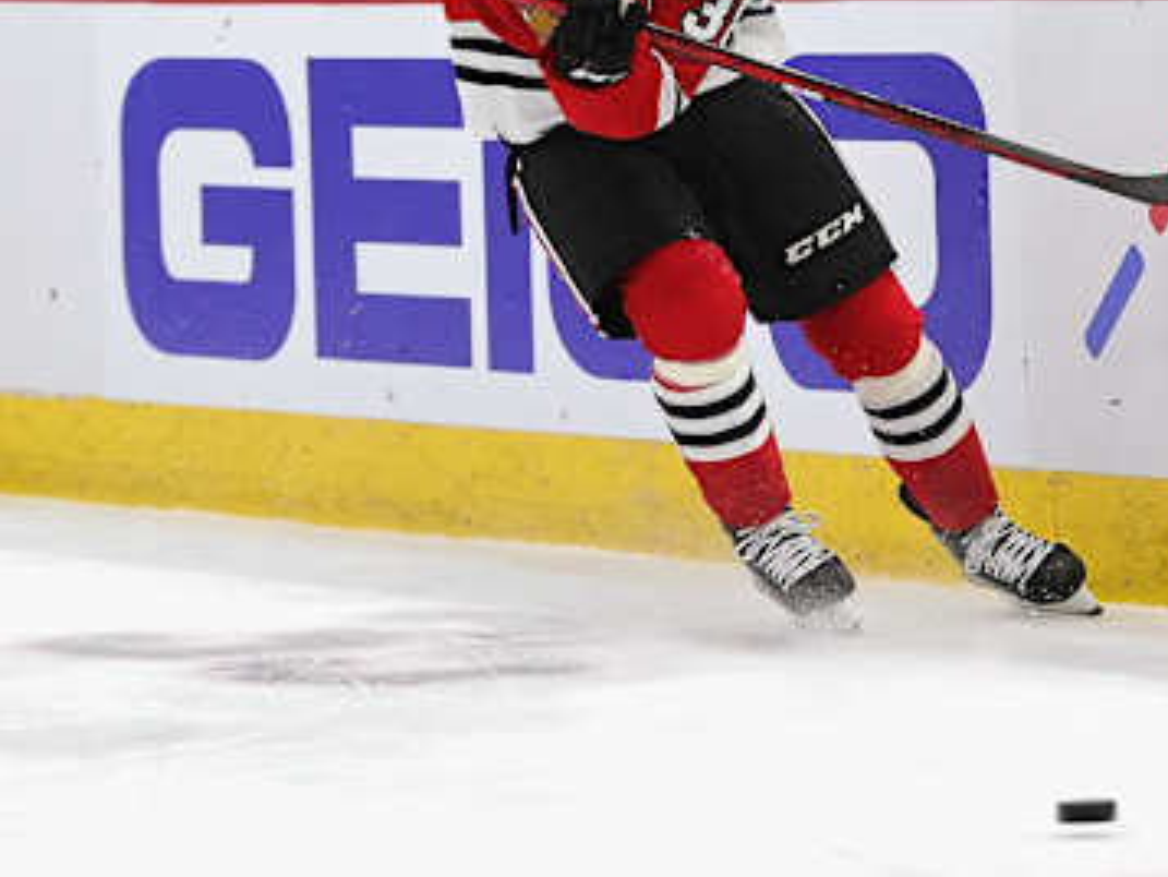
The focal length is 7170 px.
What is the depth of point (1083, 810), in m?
6.805
